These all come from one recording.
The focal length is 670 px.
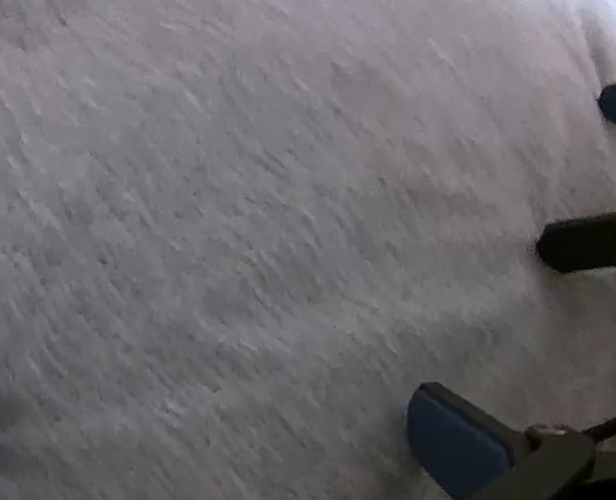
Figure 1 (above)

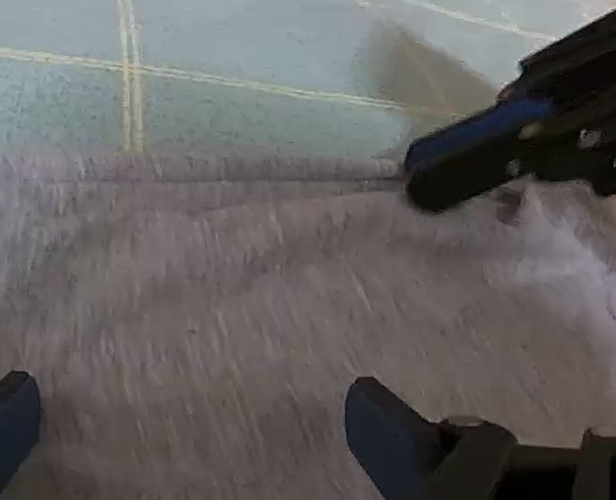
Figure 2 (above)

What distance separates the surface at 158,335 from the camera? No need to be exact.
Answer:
175 mm
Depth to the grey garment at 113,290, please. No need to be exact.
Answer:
180 mm
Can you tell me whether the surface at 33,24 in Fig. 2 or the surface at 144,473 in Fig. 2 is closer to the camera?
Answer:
the surface at 144,473 in Fig. 2
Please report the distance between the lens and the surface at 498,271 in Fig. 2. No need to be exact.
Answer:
249 mm
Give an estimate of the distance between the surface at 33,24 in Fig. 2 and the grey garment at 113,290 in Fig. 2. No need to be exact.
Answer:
156 mm
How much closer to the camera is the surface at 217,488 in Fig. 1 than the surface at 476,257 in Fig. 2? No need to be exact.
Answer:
116 mm
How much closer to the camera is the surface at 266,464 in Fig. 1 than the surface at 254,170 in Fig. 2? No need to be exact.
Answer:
102 mm
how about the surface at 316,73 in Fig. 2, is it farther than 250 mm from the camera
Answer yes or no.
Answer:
yes
